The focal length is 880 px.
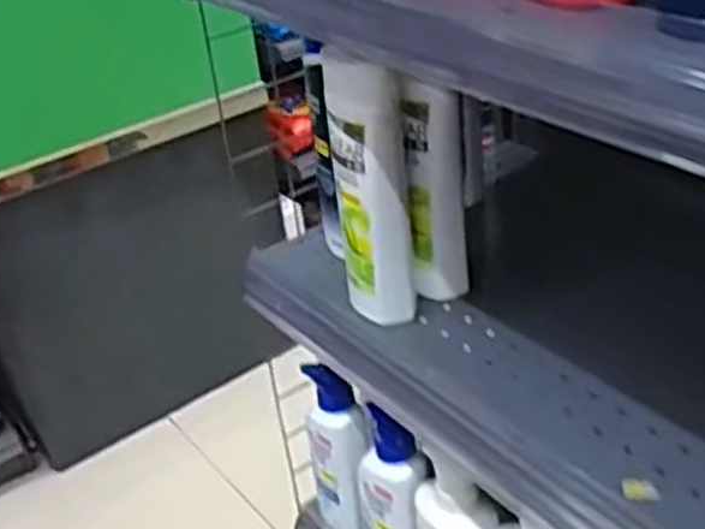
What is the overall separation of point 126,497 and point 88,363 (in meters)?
0.345

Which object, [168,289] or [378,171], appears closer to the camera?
[378,171]

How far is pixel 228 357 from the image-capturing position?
226.9 cm

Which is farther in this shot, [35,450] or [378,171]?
[35,450]

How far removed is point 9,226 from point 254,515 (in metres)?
0.892

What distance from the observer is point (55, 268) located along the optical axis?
203.6cm

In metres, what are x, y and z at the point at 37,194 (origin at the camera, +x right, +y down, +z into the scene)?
(-0.694, -0.155, 1.956)

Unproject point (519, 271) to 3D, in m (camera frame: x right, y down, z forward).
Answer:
(0.174, 0.007, 0.909)

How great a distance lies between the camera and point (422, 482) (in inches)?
29.98

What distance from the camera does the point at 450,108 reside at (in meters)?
0.639

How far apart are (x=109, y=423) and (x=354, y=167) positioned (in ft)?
5.713

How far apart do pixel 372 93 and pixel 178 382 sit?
1750mm

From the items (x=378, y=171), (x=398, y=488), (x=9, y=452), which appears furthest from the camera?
(x=9, y=452)

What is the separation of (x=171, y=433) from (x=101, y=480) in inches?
7.80

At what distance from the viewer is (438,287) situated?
0.709 m

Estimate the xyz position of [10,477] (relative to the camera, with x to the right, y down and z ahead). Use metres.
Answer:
(-0.819, 0.510, 2.123)

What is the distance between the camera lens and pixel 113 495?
217.5 cm

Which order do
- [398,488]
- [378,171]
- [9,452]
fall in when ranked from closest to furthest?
[378,171]
[398,488]
[9,452]

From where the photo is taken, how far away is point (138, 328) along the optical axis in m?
2.177

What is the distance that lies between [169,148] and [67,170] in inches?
9.73

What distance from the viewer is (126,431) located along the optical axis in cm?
221.2

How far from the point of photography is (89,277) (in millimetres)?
2092
